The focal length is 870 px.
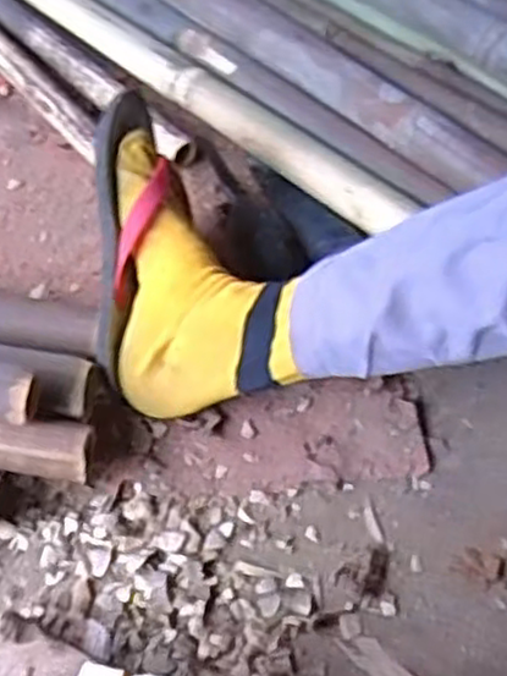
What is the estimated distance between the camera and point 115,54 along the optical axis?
2.768ft

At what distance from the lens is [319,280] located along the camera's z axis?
567 mm

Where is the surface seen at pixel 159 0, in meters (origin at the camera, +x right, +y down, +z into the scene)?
(-0.095, -0.342, 0.862)

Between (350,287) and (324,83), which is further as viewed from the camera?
(324,83)

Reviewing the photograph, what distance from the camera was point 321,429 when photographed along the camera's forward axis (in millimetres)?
653

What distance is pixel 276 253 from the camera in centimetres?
70.9

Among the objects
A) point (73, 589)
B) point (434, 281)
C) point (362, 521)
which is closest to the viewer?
point (434, 281)

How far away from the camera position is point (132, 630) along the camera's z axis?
552 mm

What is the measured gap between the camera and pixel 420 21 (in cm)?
83.9

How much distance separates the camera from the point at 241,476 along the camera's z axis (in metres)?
0.627

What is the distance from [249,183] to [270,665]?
0.410m

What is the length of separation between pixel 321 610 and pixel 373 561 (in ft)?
0.158

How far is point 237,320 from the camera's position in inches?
22.91

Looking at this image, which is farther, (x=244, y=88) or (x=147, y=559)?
(x=244, y=88)

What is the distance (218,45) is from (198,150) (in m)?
0.118

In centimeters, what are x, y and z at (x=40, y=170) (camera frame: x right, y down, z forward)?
(-19.2, -15.1, 76.6)

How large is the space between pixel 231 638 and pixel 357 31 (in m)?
0.570

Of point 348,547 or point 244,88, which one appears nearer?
point 348,547

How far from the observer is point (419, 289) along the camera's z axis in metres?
0.511

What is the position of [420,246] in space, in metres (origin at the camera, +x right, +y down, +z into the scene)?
(0.095, -0.053, 0.511)

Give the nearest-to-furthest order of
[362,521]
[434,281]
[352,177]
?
[434,281]
[362,521]
[352,177]

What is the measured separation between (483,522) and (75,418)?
29.3cm

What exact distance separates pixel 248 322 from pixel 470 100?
0.333 meters
